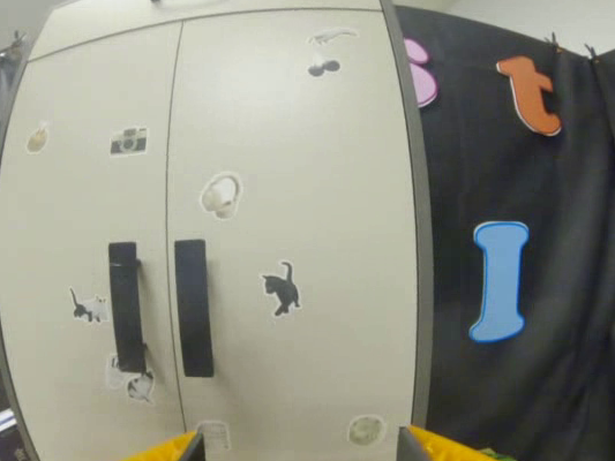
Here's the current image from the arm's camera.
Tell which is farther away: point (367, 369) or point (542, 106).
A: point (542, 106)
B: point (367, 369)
A
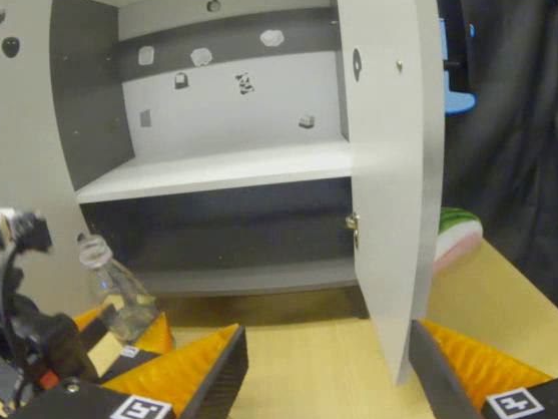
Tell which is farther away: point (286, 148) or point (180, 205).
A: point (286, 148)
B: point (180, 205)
B
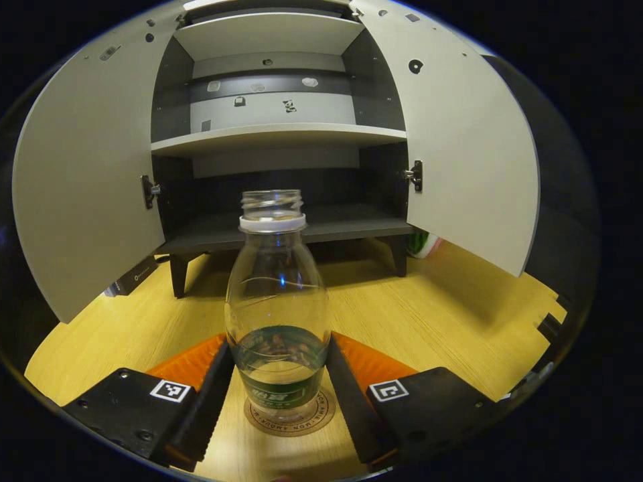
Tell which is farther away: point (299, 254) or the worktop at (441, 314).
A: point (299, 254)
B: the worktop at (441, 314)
B
